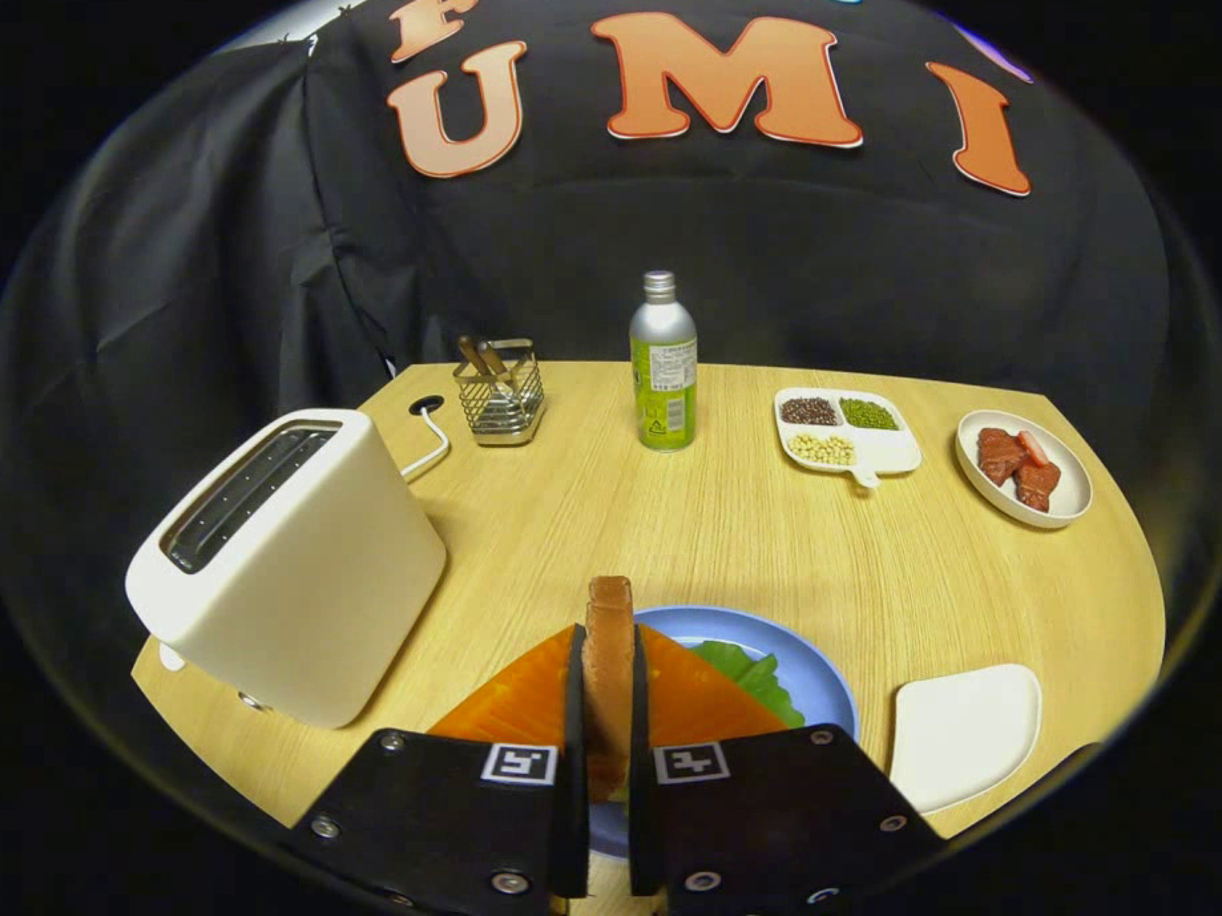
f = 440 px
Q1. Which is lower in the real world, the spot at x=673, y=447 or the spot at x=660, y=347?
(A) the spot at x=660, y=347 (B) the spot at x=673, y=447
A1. B

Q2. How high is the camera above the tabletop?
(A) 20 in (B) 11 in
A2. B

